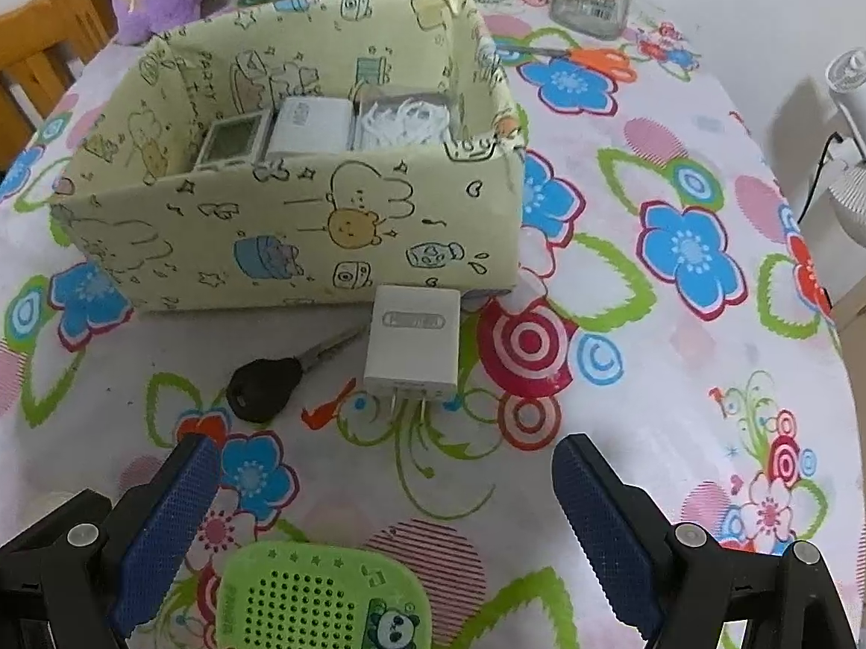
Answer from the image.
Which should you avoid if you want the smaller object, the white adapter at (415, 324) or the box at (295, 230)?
The box
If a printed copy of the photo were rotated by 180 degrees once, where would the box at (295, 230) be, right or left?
Right
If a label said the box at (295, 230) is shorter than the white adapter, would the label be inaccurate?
Yes
